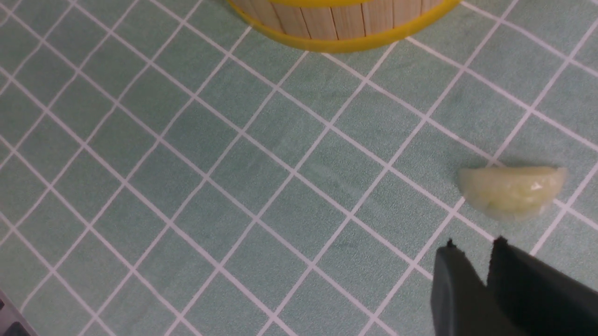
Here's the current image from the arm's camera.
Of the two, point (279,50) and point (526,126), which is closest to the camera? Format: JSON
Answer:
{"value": "point (526,126)"}
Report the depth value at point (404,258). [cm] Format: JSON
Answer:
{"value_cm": 26.2}
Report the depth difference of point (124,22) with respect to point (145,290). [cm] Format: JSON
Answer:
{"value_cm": 5.3}
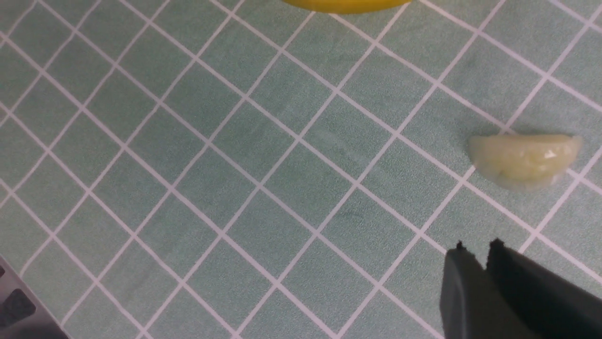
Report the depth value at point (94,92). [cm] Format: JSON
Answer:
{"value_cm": 32.0}
